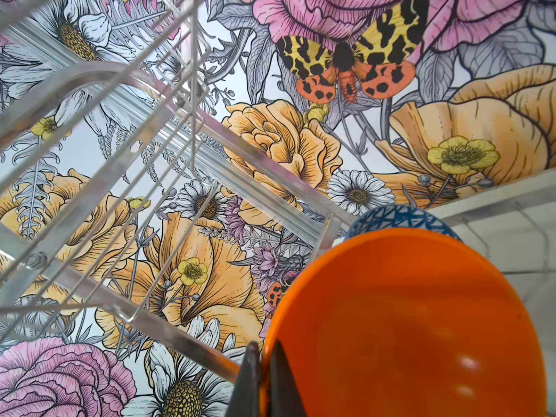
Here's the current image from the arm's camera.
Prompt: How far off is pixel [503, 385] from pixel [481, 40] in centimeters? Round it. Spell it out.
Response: Twenty-four centimetres.

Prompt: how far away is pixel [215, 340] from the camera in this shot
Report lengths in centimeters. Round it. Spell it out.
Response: Forty-eight centimetres.

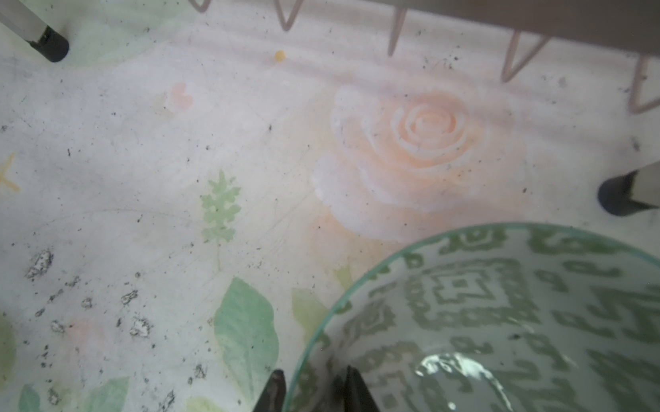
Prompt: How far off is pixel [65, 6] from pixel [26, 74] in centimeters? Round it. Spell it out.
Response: Five centimetres.

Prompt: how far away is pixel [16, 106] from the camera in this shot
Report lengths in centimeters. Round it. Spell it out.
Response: Sixteen centimetres.

